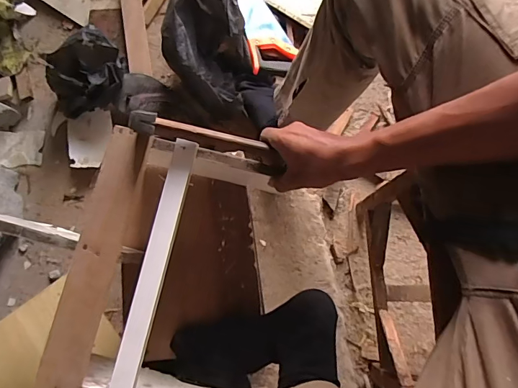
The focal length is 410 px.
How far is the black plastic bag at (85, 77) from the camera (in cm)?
94.0
